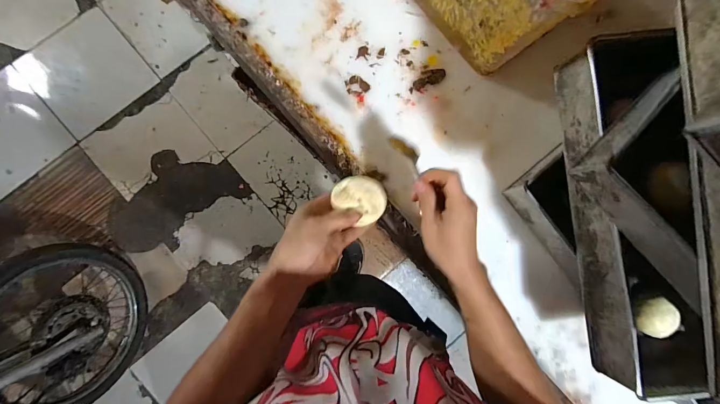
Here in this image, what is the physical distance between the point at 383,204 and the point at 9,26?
1745 millimetres

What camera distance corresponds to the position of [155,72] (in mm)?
1323

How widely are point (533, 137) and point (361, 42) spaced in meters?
0.295

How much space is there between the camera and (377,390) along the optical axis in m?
0.314

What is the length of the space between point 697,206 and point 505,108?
0.869 ft

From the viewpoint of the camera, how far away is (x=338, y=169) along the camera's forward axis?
508 millimetres

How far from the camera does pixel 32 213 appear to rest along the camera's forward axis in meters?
1.260

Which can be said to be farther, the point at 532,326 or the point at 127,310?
the point at 127,310

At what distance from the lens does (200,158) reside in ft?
4.373

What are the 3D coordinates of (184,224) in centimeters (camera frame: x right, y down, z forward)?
(-69.5, 8.9, 133.1)

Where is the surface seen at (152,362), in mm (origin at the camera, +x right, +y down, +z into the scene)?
(-779, 604, 1257)

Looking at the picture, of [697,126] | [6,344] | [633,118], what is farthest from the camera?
[6,344]

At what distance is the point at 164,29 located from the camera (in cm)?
131.7

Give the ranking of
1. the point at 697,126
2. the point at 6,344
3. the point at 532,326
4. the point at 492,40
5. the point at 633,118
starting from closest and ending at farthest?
the point at 697,126 → the point at 633,118 → the point at 492,40 → the point at 532,326 → the point at 6,344

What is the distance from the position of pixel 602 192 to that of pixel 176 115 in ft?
4.637

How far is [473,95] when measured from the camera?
0.515 metres

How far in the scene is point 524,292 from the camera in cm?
50.6

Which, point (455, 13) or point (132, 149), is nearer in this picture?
point (455, 13)

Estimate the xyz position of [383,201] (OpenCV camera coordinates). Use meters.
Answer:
(0.029, 0.000, 0.417)

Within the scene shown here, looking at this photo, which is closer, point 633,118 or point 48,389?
point 633,118

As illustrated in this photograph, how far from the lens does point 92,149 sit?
1282 mm

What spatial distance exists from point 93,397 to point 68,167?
2.747ft

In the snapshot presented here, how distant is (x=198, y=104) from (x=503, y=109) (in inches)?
47.56
